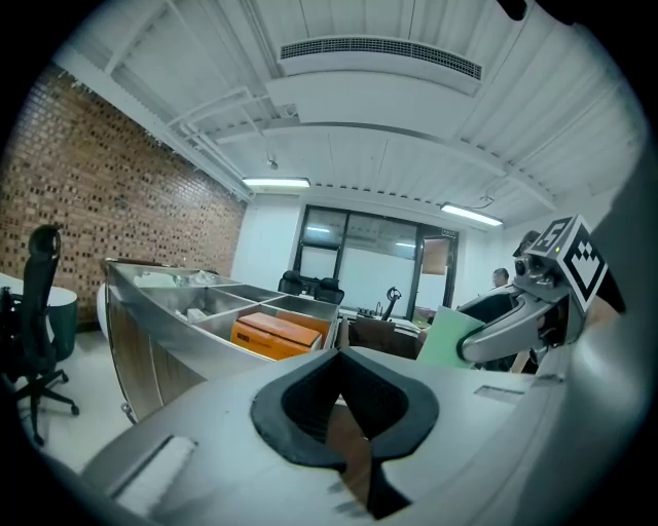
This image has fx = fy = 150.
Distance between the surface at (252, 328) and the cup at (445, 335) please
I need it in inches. 10.7
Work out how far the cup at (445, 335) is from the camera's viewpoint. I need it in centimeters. 11.9
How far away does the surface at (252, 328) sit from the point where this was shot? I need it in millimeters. 237
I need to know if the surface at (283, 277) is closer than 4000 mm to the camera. yes
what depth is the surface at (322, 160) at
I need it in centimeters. 214.0
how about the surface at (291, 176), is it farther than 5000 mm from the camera no
